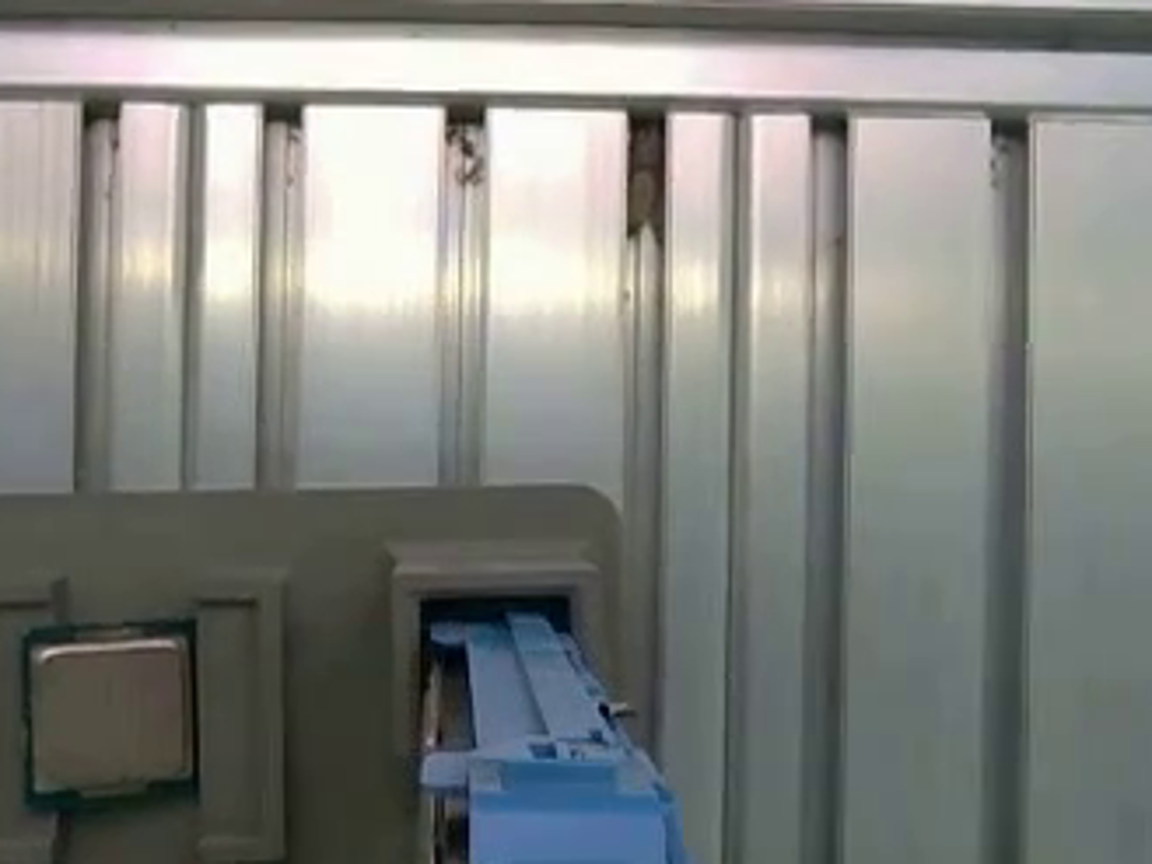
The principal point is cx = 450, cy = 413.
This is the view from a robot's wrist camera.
<question>Compute the position of the small square silver chip relative to the camera in centimetres. Axis convention: x right, y down, z forward.</question>
<answer>(-7.0, 6.2, 28.3)</answer>
